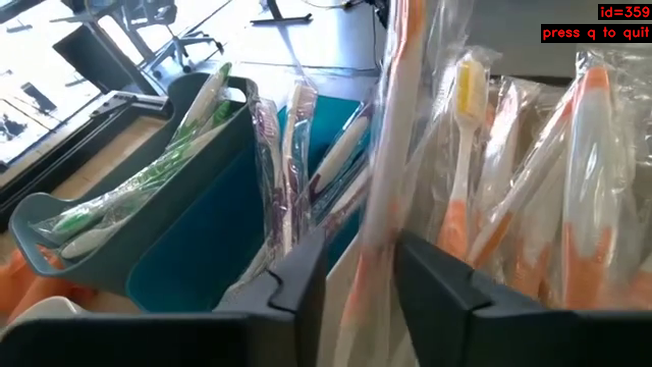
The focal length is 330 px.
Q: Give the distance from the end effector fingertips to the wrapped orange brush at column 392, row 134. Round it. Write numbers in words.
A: Four centimetres.
